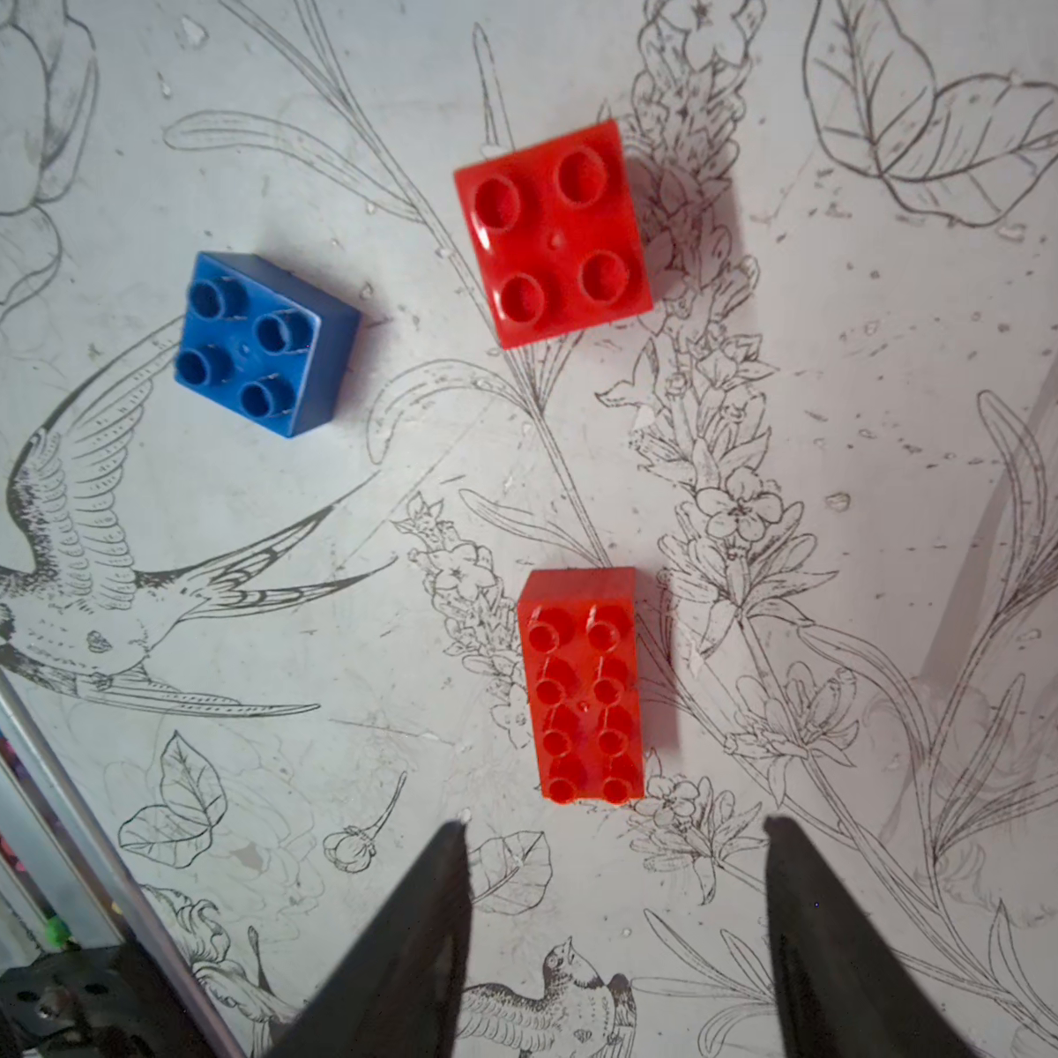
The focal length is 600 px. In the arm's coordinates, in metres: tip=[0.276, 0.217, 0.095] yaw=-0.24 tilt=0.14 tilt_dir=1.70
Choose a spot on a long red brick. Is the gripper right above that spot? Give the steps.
Long red brick: at (584, 685)
Where the gripper would land: (632, 630)
Offset right in the image ≈ -0.013 m
Offset up in the image ≈ -0.018 m
Image right, in the arm's axes = (cos(yaw), sin(yaw)) = (cos(-0.24), sin(-0.24)) = (0.971, -0.238)
Image up, in the arm's axes = (-sin(yaw), cos(yaw)) = (0.238, 0.971)
Move = offset right × image right + offset up × image up = -0.013 × (0.971, -0.238) + (-0.018) × (0.238, 0.971) = (-0.017, -0.014) m
Target = tip + move = (0.276, 0.217) + (-0.017, -0.014) = (0.259, 0.203) m
Distance to move = √((-0.017)² + (-0.014)²) = 0.022 m
Lined up (within 0.02 m)? 0.022 ≥ 0.02, so no
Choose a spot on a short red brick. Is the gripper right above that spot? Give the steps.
Short red brick: at (553, 235)
Where the gripper would land: (632, 630)
Offset right in the image ≈ -0.016 m
Offset up in the image ≈ 0.089 m
Image right, in the arm's axes = (cos(yaw), sin(yaw)) = (cos(-0.24), sin(-0.24)) = (0.971, -0.238)
Image up, in the arm's axes = (-sin(yaw), cos(yaw)) = (0.238, 0.971)
Move = offset right × image right + offset up × image up = -0.016 × (0.971, -0.238) + 0.089 × (0.238, 0.971) = (0.006, 0.090) m
Target = tip + move = (0.276, 0.217) + (0.006, 0.090) = (0.282, 0.307) m
Distance to move = √(0.006² + 0.090²) = 0.090 m
Lined up (within 0.02 m)? 0.090 ≥ 0.02, so no
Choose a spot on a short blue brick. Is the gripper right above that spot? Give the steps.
Short blue brick: at (262, 346)
Where the gripper would land: (632, 630)
Offset right in the image ≈ -0.088 m
Offset up in the image ≈ 0.068 m
Image right, in the arm's axes = (cos(yaw), sin(yaw)) = (cos(-0.24), sin(-0.24)) = (0.971, -0.238)
Image up, in the arm's axes = (-sin(yaw), cos(yaw)) = (0.238, 0.971)
Move = offset right × image right + offset up × image up = -0.088 × (0.971, -0.238) + 0.068 × (0.238, 0.971) = (-0.069, 0.087) m
Target = tip + move = (0.276, 0.217) + (-0.069, 0.087) = (0.207, 0.304) m
Distance to move = √((-0.069)² + 0.087²) = 0.111 m
Lined up (within 0.02 m)? 0.111 ≥ 0.02, so no
